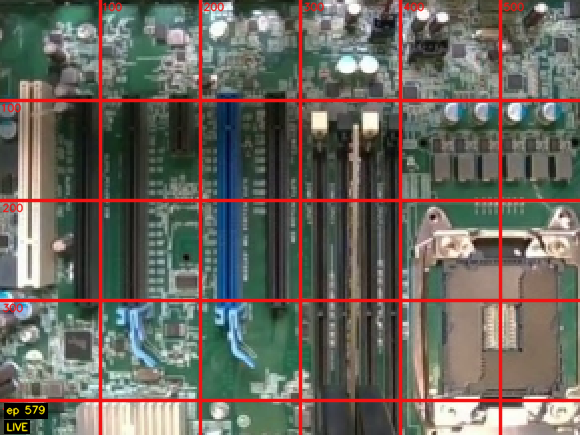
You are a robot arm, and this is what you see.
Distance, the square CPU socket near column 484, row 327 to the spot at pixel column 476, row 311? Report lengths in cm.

approx. 0.8 centimetres

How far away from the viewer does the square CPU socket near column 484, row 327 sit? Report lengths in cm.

approx. 24.5 centimetres

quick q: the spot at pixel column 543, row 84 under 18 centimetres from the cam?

nope

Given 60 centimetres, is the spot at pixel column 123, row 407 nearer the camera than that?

yep

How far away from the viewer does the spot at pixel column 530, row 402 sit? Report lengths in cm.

approx. 24.4 centimetres

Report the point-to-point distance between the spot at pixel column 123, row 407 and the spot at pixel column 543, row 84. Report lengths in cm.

approx. 22.9 centimetres

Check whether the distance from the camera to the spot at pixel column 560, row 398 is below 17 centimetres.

nope

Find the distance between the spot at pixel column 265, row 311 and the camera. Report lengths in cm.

approx. 24.9 centimetres

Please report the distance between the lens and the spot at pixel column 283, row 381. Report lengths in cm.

approx. 25.0 centimetres

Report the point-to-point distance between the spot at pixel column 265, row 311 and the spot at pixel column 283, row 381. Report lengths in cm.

approx. 3.1 centimetres

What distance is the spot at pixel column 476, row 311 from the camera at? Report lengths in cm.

approx. 24.4 centimetres

